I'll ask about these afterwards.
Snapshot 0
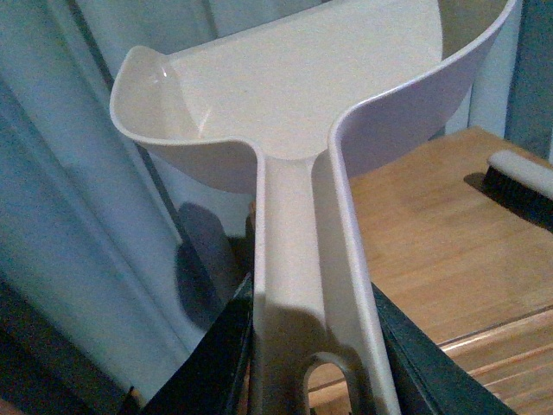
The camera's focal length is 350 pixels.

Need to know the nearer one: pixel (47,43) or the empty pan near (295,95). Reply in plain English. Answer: The empty pan near (295,95) is nearer the lens.
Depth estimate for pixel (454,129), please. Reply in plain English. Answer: Roughly 64.5 cm from the viewpoint.
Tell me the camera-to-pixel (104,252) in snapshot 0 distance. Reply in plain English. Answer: The depth is 68.0 cm.
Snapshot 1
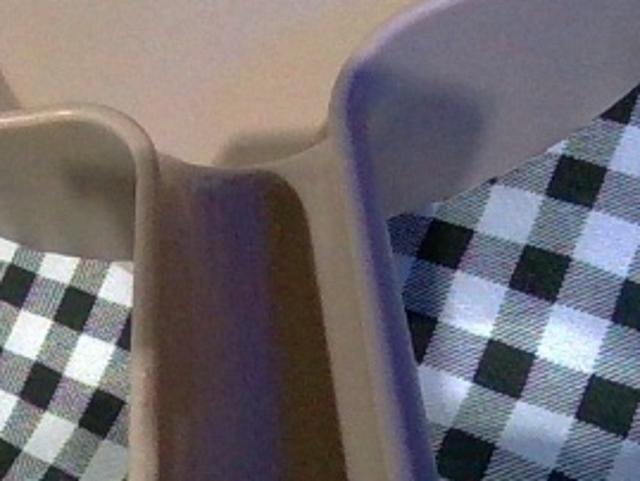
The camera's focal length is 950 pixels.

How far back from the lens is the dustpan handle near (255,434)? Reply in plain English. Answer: It's about 10.0 cm away.
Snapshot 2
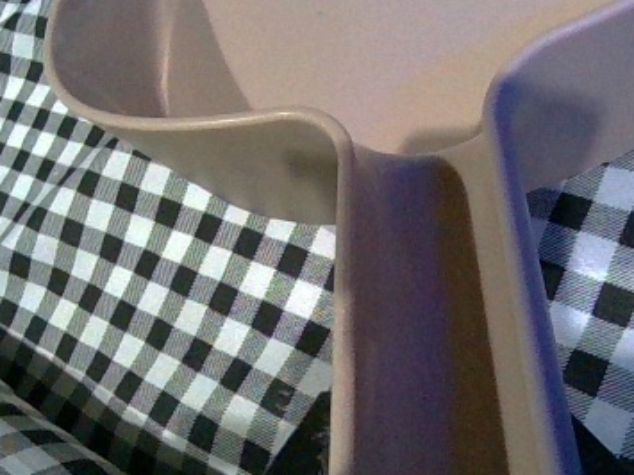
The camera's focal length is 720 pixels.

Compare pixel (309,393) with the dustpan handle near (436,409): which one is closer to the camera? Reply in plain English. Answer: The dustpan handle near (436,409) sits closer.
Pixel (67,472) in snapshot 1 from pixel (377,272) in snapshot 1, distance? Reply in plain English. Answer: Straight line: 14.1 cm.
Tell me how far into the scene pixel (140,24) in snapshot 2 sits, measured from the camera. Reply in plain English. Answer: Roughly 23.7 cm.
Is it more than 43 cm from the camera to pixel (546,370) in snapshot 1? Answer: no
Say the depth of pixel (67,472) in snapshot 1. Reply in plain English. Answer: Depth: 21.0 cm.
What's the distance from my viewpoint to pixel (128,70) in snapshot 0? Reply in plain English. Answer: The depth is 22.6 cm.
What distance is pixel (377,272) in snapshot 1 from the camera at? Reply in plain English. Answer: 9.5 cm or so.
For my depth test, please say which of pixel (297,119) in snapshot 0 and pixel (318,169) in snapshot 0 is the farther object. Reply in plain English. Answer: Farther: pixel (297,119) in snapshot 0
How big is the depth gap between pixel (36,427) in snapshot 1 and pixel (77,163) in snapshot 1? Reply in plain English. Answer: Estimated 8.6 cm.
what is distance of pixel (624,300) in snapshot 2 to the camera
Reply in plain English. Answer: The camera is 17.3 cm from pixel (624,300) in snapshot 2.
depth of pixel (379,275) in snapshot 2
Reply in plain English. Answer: Its depth is about 10.5 cm.
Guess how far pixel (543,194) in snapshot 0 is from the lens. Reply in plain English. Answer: Around 38.8 cm.
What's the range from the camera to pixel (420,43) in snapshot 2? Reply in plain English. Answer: Estimated at 20.5 cm.
